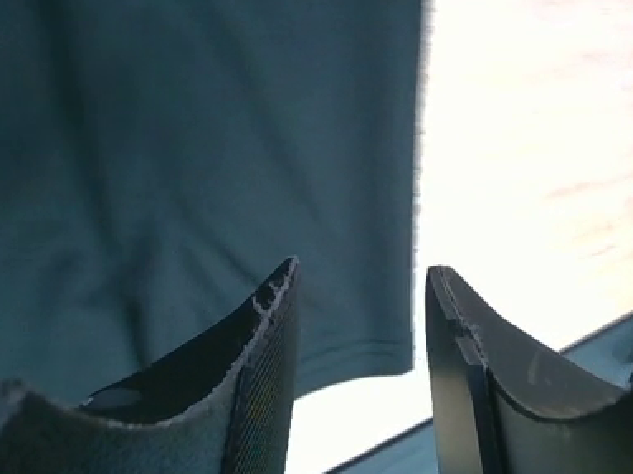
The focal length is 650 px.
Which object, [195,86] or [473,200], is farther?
[473,200]

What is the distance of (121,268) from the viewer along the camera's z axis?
20.6 centimetres

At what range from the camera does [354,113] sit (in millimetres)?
230

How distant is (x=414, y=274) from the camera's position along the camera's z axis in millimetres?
280

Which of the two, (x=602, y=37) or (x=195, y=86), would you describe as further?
(x=602, y=37)

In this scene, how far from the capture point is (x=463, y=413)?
0.087 m

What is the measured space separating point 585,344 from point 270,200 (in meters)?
0.271

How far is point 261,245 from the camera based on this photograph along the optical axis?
9.02 inches

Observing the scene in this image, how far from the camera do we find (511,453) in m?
0.062

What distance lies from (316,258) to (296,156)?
43 millimetres

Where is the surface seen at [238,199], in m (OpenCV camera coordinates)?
(-0.025, -0.013, 0.217)

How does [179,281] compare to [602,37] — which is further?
[602,37]

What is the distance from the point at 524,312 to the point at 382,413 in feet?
0.322

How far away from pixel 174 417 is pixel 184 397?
0.012 metres

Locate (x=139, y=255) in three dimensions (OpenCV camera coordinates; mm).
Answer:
(-54, 5, 207)

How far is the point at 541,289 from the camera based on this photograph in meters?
0.348

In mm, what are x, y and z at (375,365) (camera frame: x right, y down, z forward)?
(27, 57, 291)

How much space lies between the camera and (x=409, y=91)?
239 millimetres

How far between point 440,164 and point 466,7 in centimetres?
6.4

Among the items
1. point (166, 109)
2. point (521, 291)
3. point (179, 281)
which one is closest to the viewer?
point (166, 109)

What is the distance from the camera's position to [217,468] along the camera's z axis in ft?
0.221

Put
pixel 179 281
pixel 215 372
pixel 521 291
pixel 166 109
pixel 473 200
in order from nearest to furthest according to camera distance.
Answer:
pixel 215 372
pixel 166 109
pixel 179 281
pixel 473 200
pixel 521 291

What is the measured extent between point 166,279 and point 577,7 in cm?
20.7
